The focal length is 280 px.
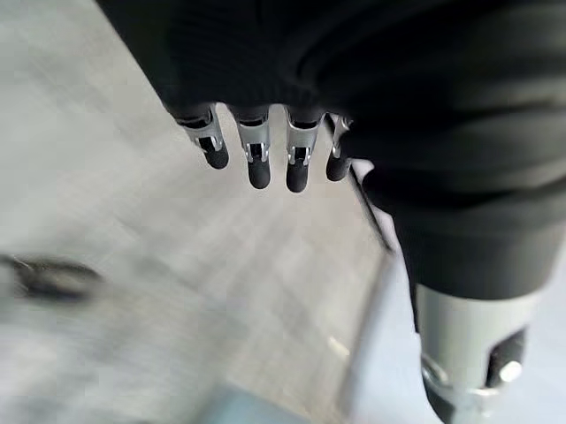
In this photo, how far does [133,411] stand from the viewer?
581 mm

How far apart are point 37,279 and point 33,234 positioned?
0.082m

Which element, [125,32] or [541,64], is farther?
[125,32]

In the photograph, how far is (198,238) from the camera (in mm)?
755

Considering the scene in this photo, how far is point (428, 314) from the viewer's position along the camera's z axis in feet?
0.254

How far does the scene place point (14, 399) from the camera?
45.2 centimetres

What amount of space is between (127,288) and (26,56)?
0.497 m

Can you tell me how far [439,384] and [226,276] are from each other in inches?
30.05

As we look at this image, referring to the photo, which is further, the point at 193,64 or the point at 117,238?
the point at 117,238

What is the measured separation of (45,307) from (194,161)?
0.466 meters

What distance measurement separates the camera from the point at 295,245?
3.524ft

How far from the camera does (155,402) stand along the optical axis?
0.615m

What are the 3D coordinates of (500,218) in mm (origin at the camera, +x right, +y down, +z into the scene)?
(39, -2, 51)

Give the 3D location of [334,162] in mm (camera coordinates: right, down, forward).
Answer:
(27, -39, 165)

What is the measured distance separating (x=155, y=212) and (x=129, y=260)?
0.127 meters

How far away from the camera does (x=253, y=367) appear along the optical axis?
2.763 feet

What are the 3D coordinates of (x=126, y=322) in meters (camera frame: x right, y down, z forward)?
(-0.347, 0.202, 0.592)

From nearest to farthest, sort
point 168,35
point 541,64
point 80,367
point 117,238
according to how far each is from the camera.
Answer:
point 541,64
point 168,35
point 80,367
point 117,238

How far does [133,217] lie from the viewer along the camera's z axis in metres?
0.633

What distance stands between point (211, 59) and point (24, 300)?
0.633 m

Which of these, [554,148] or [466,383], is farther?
[466,383]

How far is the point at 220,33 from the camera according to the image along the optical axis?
0.053 m

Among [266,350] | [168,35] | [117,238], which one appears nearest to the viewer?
[168,35]
